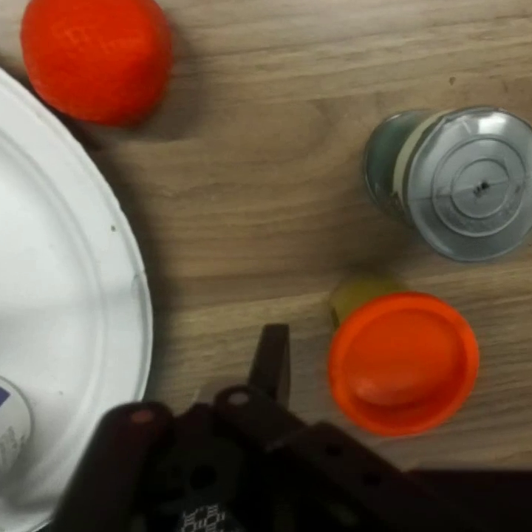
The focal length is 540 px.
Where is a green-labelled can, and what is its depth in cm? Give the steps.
Pixel: (458, 163)
Opposite edges: (454, 110), (462, 261)
Apparent size = √((462 − 454)² + (261 − 110)²) = 151 px
Actual size ≈ 4.3 cm
Distance from the camera = focal length × actual size / apparent size = 540 × 4.3 / 151 = 15.4 cm
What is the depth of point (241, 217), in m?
0.213
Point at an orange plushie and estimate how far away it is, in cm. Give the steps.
Pixel: (97, 41)
Opposite edges: (24, 62), (171, 62)
Apparent size = 171 − 24 = 147 px
Actual size ≈ 4.2 cm
Distance from the camera = focal length × actual size / apparent size = 540 × 4.2 / 147 = 15.4 cm
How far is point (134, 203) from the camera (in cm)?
20.6
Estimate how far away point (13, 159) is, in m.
0.186
